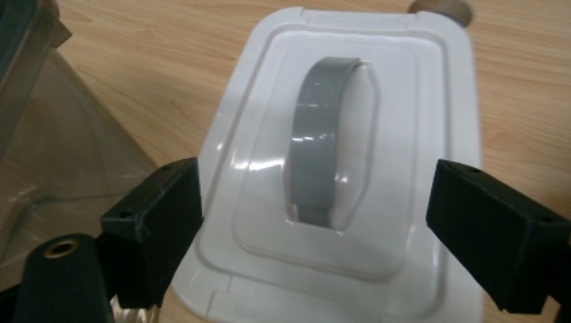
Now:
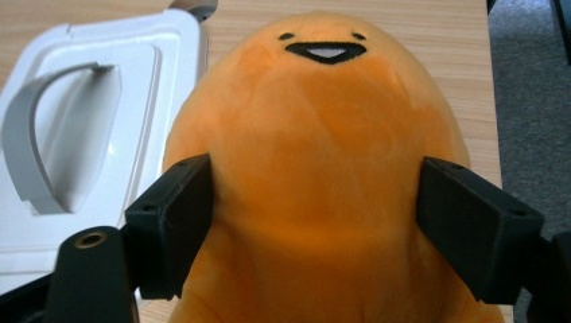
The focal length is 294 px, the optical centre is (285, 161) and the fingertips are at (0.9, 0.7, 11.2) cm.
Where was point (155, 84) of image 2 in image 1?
[417, 95]
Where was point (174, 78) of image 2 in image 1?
[441, 94]
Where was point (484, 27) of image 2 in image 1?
out of view
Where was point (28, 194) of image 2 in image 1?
[300, 199]
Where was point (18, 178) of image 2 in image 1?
[298, 180]
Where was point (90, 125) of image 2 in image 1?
[345, 131]
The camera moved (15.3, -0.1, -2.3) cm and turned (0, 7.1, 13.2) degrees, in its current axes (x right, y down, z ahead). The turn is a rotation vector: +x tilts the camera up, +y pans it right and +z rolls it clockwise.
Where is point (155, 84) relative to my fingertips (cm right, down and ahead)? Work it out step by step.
Same point in image 1: (417, 95)
Lens distortion: small
Corrected for the turn = (417, 95) rotated by (0, -7.1, -13.2) degrees = (358, 75)
Shift in x = 358 - 155 = 203 px
Pixels from centre = 358 - 285 = 73 px
Depth = (focal length * move right - pixels from centre * move ahead) / shift = (294 * 15.3 - 73 * (-2.3)) / 203 = (4498.2 - (-167.9)) / 203 = 4666.1 / 203 = 23.0 cm
Right of the camera = (x - centre x) * depth / focal length = (155 - 285) * 23.0 / 294 = -10.2 cm
Down from the camera = (y - centre y) * depth / focal length = (84 - 161) * 23.0 / 294 = -6.0 cm
From the fingertips = (right, down, depth) - fingertips = (-10.2, -6.0, 23.0) - (0.9, 0.7, 11.2) = (-11.1, -6.7, 11.8) cm
If I closed now, would that point be between the fingertips? no
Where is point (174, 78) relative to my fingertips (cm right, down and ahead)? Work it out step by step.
Same point in image 1: (441, 94)
Lens distortion: small
Corrected for the turn = (441, 94) rotated by (0, -7.1, -13.2) degrees = (379, 69)
Shift in x = 379 - 174 = 205 px
Pixels from centre = 379 - 285 = 94 px
Depth = (focal length * move right - pixels from centre * move ahead) / shift = (294 * 15.3 - 94 * (-2.3)) / 205 = (4498.2 - (-216.2)) / 205 = 4714.4 / 205 = 23.0 cm
Right of the camera = (x - centre x) * depth / focal length = (174 - 285) * 23.0 / 294 = -8.7 cm
Down from the camera = (y - centre y) * depth / focal length = (78 - 161) * 23.0 / 294 = -6.5 cm
From the fingertips = (right, down, depth) - fingertips = (-8.7, -6.5, 23.0) - (0.9, 0.7, 11.2) = (-9.6, -7.2, 11.8) cm
If I closed now, would that point be between the fingertips? no
